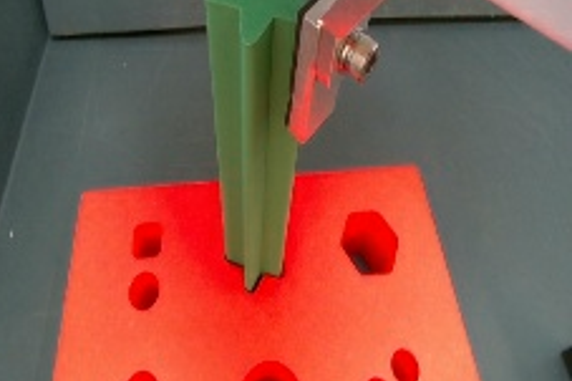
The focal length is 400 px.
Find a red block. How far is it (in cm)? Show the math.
Location: (371, 354)
Edges: (64, 320), (459, 320)
Span in the image = 459 − 64 = 395 px
Physical span ≈ 21.9 cm
Depth = focal length × physical span / span in the image = 400 × 21.9 / 395 = 22.2 cm
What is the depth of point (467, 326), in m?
0.269
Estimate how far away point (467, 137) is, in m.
0.340
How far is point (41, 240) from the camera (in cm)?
30.5
